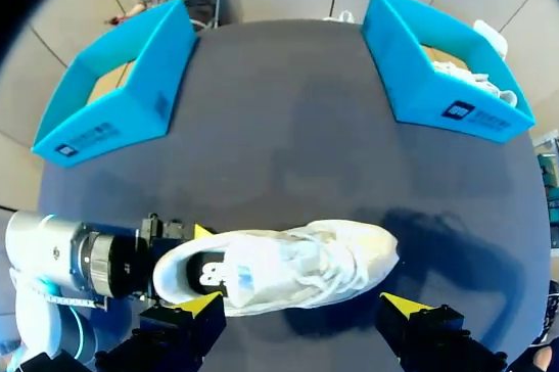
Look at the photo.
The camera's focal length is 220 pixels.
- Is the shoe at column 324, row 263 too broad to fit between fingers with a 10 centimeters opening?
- No
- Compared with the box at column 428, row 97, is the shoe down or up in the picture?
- Down
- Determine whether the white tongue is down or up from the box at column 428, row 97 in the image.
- Down
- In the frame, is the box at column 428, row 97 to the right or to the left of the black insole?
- Right
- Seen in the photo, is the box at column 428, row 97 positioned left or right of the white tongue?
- Right
